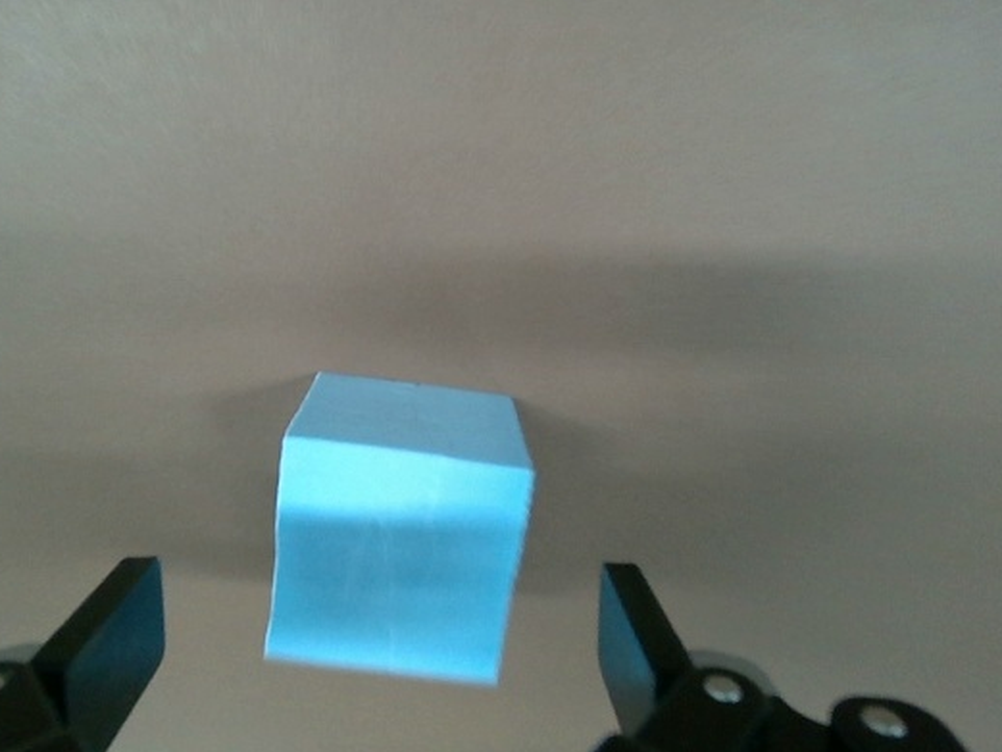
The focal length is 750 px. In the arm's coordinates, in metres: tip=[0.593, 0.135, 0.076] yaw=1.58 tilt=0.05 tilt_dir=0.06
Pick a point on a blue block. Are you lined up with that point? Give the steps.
Blue block: at (400, 526)
Going straight down, the gripper lands at: (391, 551)
Offset right in the image: about 0.003 m
Offset up in the image: about 0.007 m
Image right, in the arm's axes = (cos(yaw), sin(yaw)) = (cos(1.58), sin(1.58)) = (-0.009, 1.000)
Image up, in the arm's axes = (-sin(yaw), cos(yaw)) = (-1.000, -0.009)
Move = offset right * image right + offset up * image up = 0.003 * (-0.009, 1.000) + 0.007 * (-1.000, -0.009) = (-0.007, 0.003) m
Goal = tip + move = (0.593, 0.135) + (-0.007, 0.003) = (0.586, 0.138) m
Length of the move = sqrt((-0.007)^2 + 0.003^2) = 0.008 m
Lined up (within 0.02 m)? 0.008 < 0.02, so yes
